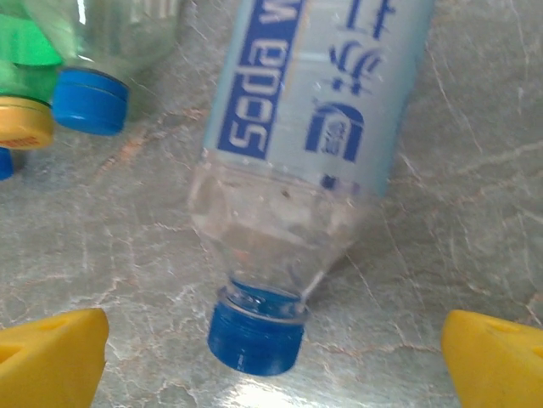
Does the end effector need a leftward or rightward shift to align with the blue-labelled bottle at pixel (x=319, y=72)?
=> right
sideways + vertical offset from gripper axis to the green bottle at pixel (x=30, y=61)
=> left by 4.9 in and up by 2.5 in
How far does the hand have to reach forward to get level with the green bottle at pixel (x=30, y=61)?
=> 4.5 in
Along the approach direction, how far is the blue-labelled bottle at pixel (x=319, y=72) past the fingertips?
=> 0.9 in
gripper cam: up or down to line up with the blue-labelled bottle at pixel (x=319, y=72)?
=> up
